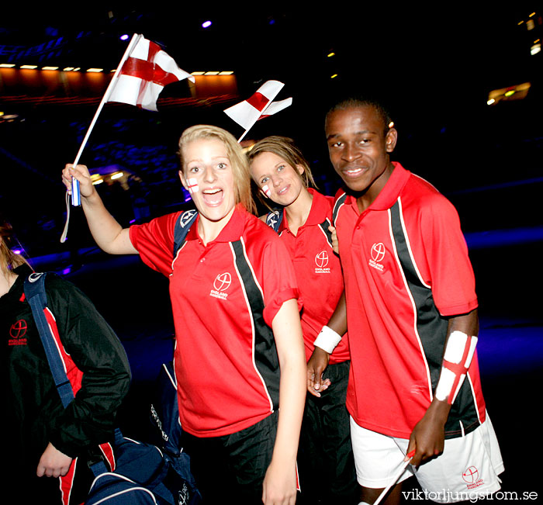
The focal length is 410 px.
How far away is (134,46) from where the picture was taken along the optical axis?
2.34 metres

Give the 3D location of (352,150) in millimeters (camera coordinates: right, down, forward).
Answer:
(392, -496, 1995)

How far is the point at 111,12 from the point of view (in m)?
12.8

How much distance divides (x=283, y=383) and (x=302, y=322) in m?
1.19

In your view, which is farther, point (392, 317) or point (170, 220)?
point (170, 220)

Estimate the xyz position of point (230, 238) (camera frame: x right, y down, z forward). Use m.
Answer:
(-0.18, -0.06, 1.85)

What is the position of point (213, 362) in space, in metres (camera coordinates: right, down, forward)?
(-0.25, 0.48, 1.79)

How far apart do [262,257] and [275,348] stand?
42cm

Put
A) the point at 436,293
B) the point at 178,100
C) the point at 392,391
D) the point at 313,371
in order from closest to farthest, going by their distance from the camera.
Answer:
the point at 436,293
the point at 392,391
the point at 313,371
the point at 178,100

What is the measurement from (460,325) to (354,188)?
81 cm

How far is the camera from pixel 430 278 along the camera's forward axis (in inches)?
68.6

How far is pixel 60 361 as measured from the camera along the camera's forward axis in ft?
5.66

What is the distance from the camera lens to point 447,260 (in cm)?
161

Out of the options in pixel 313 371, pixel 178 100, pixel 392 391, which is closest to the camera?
pixel 392 391

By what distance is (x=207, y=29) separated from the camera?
17.0 m

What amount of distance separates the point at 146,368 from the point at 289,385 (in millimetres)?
4343

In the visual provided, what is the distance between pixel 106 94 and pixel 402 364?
213 centimetres

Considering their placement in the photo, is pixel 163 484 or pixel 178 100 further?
pixel 178 100

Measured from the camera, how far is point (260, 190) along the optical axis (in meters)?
3.19

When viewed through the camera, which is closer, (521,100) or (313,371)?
(313,371)

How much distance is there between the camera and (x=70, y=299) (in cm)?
176

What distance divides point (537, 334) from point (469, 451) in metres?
3.78

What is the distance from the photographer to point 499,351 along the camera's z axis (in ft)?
15.2
